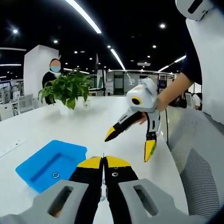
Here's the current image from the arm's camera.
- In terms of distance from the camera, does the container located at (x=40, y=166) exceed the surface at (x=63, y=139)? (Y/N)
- N
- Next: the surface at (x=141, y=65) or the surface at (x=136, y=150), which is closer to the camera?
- The surface at (x=136, y=150)
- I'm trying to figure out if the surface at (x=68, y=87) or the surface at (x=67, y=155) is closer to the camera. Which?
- The surface at (x=67, y=155)
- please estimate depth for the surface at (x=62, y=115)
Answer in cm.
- Around 67.8 centimeters
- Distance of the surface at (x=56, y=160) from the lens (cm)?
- Around 23.4 centimeters
